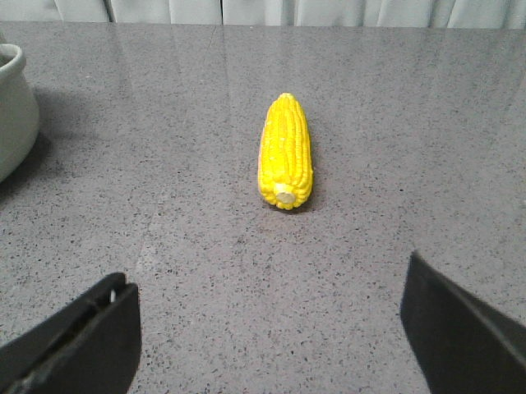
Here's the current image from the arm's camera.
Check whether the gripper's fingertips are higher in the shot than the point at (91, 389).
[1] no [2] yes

[2]

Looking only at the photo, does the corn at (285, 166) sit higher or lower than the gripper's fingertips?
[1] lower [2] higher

[2]

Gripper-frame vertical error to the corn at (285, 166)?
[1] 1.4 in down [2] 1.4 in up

[1]

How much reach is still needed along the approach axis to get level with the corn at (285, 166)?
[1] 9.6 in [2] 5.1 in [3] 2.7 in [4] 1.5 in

[1]

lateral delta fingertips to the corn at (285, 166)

0.7 in right

